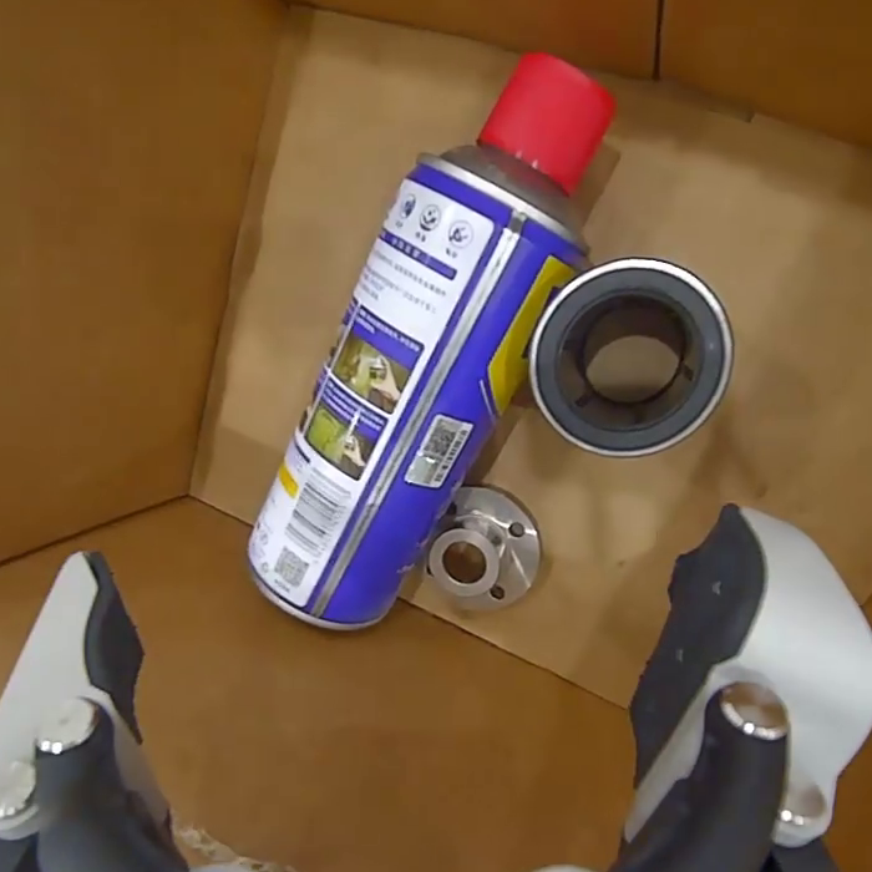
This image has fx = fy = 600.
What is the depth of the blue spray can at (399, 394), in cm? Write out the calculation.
Real span ~ 19.2 cm
Edge pixels: (282, 609), (578, 70)
Span in pixels = sqrt((578 - 282)**2 + (609 - 70)**2) = 615 px
Depth = focal length * real span / span in pixels = 600 * 19.2 / 615 = 18.7 cm
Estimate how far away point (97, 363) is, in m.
0.213
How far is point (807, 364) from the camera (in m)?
0.197
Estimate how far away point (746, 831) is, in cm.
6.2
